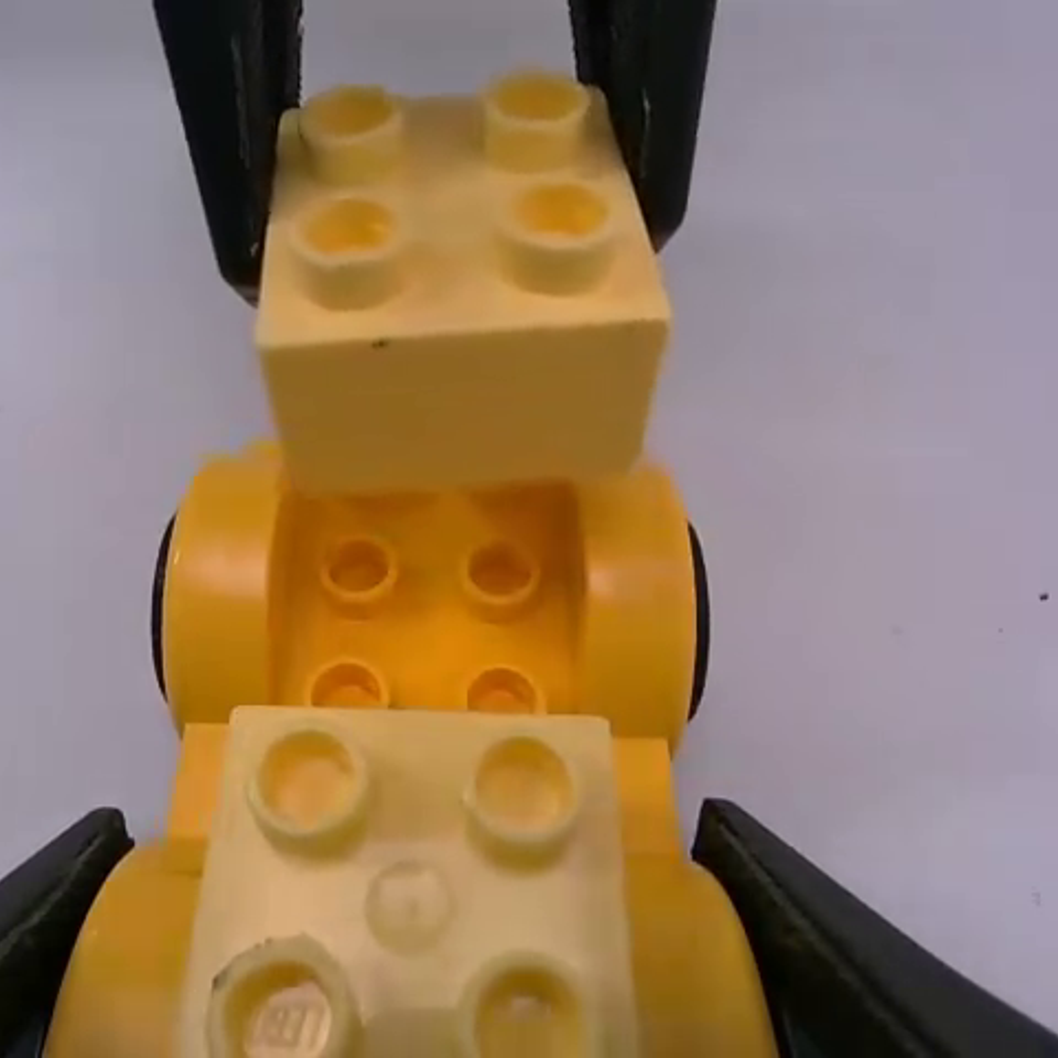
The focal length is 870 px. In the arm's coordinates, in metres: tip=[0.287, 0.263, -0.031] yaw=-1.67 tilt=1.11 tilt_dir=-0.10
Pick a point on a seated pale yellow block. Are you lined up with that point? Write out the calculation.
Seated pale yellow block: at (406, 862)
Going straight down, the gripper lands at: (414, 856)
Gap right in the picture ≈ 0.000 m
Gap up in the picture ≈ -0.009 m
Picture right, in the arm's axes = (cos(yaw), sin(yaw)) = (cos(-1.67), sin(-1.67)) = (-0.099, -0.995)
Picture up, in the arm's axes = (-sin(yaw), cos(yaw)) = (0.995, -0.099)
Move = gap right × picture right + gap up × picture up = 0.000 × (-0.099, -0.995) + (-0.009) × (0.995, -0.099) = (-0.009, 0.001) m
Goal = tip + move = (0.287, 0.263) + (-0.009, 0.001) = (0.278, 0.264) m
Length of the move = √((-0.009)² + 0.001²) = 0.009 m
Lined up (within 0.02 m)? 0.009 < 0.02, so yes
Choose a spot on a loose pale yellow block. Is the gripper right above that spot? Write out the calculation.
Loose pale yellow block: at (461, 395)
Going straight down, the gripper lands at: (414, 856)
Gap right in the picture ≈ 0.005 m
Gap up in the picture ≈ 0.023 m
Picture right, in the arm's axes = (cos(yaw), sin(yaw)) = (cos(-1.67), sin(-1.67)) = (-0.099, -0.995)
Picture up, in the arm's axes = (-sin(yaw), cos(yaw)) = (0.995, -0.099)
Move = gap right × picture right + gap up × picture up = 0.005 × (-0.099, -0.995) + 0.023 × (0.995, -0.099) = (0.022, -0.007) m
Goal = tip + move = (0.287, 0.263) + (0.022, -0.007) = (0.309, 0.256) m
Length of the move = √(0.022² + (-0.007)²) = 0.023 m
Lined up (within 0.02 m)? 0.023 ≥ 0.02, so no
